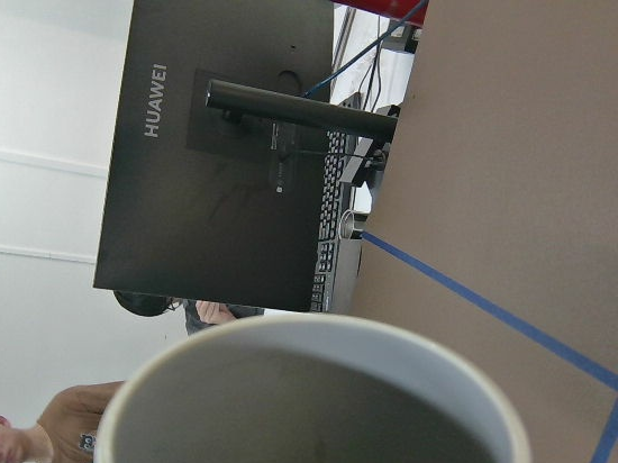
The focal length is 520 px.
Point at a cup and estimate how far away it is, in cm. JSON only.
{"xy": [287, 426], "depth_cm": 15.5}
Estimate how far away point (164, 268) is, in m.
0.71
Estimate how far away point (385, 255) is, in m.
0.65
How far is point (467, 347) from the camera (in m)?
0.48
